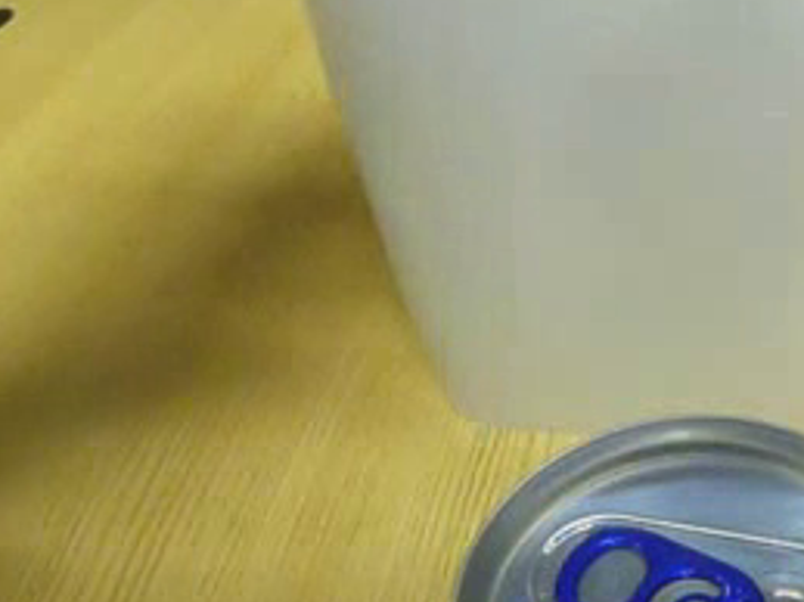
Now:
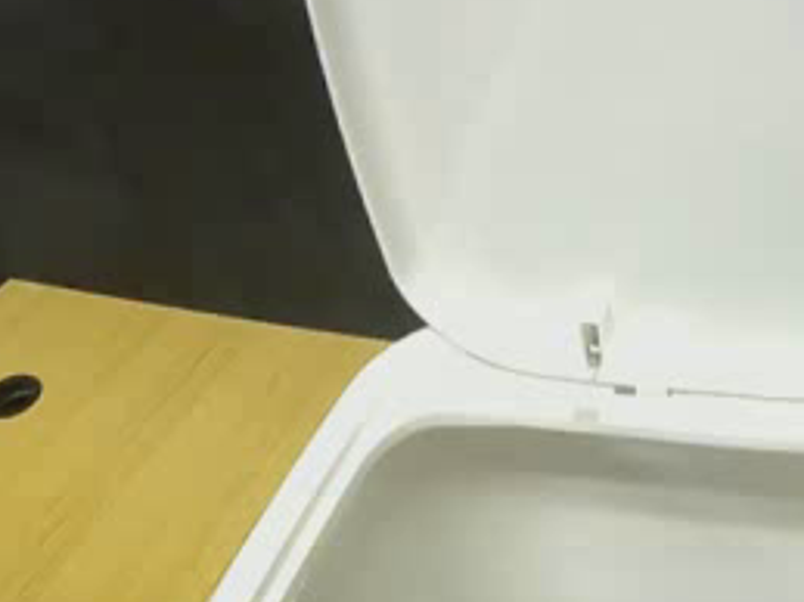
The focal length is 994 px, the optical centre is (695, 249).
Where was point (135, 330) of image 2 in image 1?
out of view
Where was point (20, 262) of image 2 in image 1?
out of view
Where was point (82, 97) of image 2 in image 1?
out of view
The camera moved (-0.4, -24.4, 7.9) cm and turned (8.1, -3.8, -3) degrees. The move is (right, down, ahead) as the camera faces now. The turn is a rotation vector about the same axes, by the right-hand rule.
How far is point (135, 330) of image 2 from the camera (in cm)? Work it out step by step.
Same point in image 1: out of view, so can't triangulate
Depth by eye ≈ 64.0 cm
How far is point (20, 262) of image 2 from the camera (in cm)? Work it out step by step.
Same point in image 1: out of view, so can't triangulate
Depth by eye ≈ 64.5 cm
